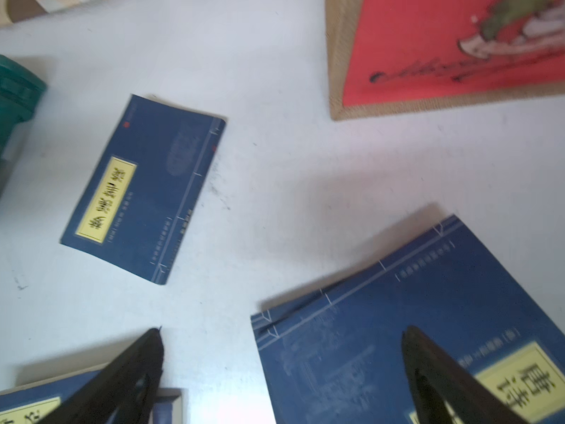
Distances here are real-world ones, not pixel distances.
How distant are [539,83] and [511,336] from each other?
0.676 feet

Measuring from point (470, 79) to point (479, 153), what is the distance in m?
0.06

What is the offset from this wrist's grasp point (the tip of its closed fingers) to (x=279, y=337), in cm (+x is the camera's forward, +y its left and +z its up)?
(9.9, 0.1, -4.6)

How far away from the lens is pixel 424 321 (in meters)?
0.17

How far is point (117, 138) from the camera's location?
0.30 m

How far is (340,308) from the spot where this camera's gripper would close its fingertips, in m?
0.11

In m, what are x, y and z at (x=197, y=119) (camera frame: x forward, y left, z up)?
(0.291, 0.106, 0.108)

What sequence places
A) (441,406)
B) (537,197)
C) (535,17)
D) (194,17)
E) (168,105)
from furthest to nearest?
1. (194,17)
2. (168,105)
3. (537,197)
4. (535,17)
5. (441,406)

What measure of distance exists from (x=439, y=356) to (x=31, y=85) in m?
0.57

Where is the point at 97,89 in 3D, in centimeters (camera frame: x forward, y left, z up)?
(36.0, 29.0, 17.8)

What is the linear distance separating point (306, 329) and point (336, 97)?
0.19 metres

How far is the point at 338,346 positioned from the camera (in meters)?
0.18

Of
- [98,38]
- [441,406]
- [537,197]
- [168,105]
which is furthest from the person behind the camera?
[98,38]

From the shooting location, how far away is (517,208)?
20.8 cm

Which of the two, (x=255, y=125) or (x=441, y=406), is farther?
(x=255, y=125)

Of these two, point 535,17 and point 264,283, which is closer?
point 535,17

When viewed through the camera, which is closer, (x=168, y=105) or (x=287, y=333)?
(x=287, y=333)

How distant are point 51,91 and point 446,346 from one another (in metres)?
0.61

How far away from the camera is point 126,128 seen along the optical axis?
0.995ft

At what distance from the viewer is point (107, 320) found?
10.21 inches

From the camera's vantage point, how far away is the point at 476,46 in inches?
6.56

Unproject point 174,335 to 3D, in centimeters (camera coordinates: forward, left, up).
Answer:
(23.8, 10.9, -11.6)

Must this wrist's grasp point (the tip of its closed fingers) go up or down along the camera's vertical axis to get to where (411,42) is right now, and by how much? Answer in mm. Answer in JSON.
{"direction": "up", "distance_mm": 157}

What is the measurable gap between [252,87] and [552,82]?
0.29m

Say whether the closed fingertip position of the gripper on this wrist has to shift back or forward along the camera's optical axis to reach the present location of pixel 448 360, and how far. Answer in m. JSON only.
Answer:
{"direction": "back", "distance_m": 0.019}

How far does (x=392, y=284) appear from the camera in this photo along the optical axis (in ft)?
0.61

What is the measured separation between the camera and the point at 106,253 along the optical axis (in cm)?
26.8
